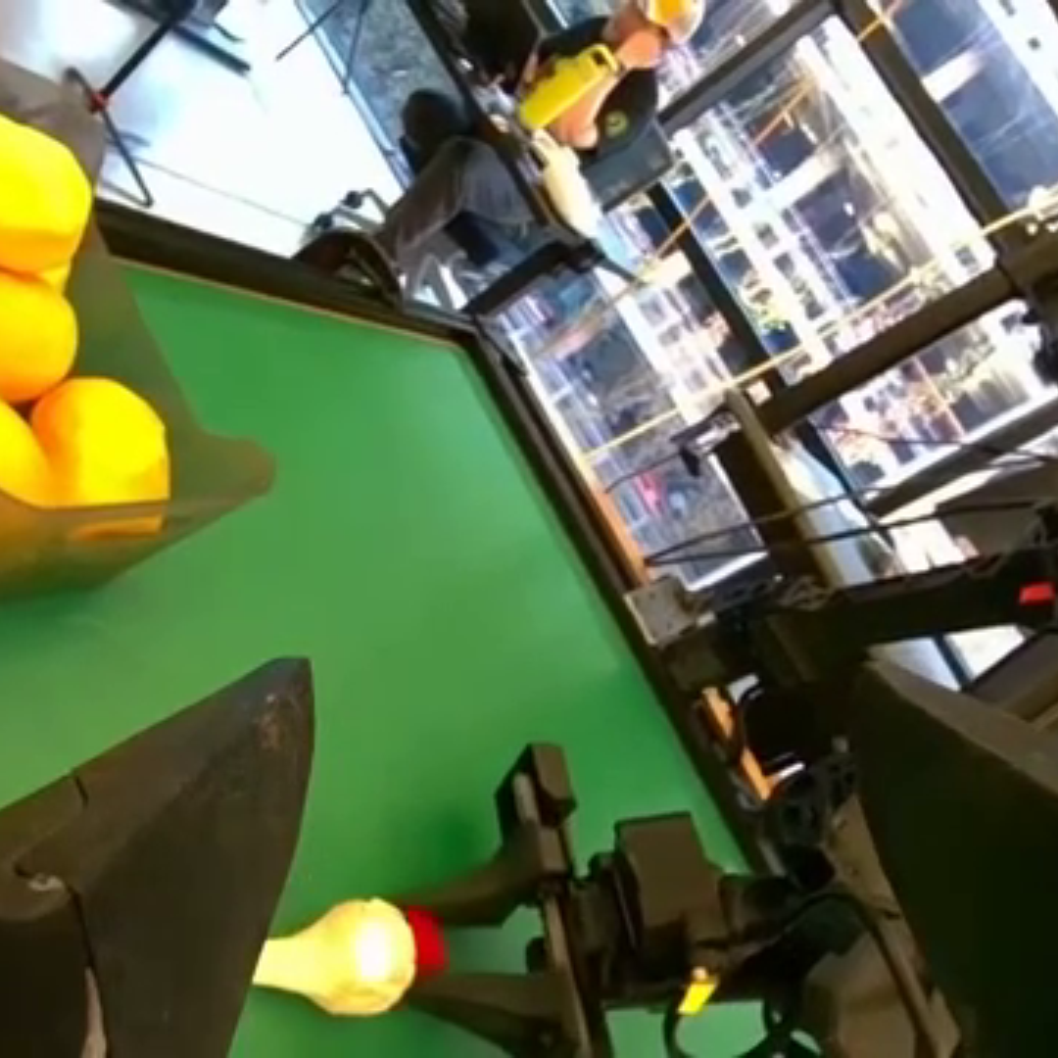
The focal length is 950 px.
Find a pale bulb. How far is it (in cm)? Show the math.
Location: (342, 965)
Edges: (299, 935), (412, 977)
Size in the image = √((412 - 299)² + (977 - 935)²) = 121 px
True size ≈ 4.6 cm
Depth = focal length · true size / size in the image = 950 · 4.6 / 121 = 36.1 cm
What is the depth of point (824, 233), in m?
3.08
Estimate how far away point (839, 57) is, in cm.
293.2
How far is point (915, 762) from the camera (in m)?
0.09
